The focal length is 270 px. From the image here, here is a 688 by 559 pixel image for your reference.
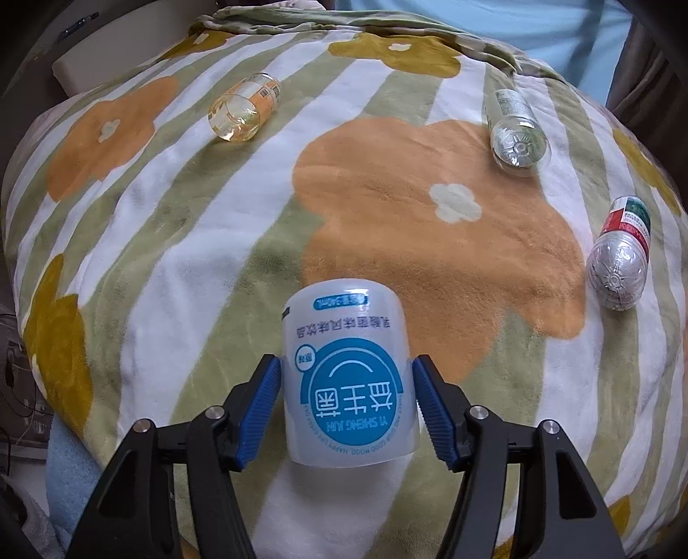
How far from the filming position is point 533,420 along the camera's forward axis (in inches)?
4.56

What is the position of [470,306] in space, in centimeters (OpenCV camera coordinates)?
(7.7, 0.8, 15.0)

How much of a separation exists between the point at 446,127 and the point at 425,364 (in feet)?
0.818

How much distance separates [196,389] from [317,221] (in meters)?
0.134

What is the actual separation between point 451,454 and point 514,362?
0.100m

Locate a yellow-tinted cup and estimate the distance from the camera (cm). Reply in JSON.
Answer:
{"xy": [242, 107], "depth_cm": 20.2}

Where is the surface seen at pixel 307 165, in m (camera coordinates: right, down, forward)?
(-0.031, -0.108, 0.202)

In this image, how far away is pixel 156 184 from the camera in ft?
0.677

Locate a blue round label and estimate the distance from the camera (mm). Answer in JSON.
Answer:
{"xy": [348, 378], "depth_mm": 94}

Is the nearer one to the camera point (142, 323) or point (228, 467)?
point (228, 467)

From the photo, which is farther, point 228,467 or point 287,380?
point 287,380

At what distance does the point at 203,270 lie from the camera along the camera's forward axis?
16.4 cm

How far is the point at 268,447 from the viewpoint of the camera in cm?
12.2

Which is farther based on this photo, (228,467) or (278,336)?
(278,336)

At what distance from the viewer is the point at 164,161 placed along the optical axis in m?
0.222

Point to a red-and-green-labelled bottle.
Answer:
(618,259)

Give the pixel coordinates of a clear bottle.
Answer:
(517, 133)

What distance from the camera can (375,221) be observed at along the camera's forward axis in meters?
0.175

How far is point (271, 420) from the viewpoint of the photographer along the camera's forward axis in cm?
12.8

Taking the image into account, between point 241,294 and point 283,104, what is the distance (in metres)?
0.247

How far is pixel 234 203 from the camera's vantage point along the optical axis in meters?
0.187
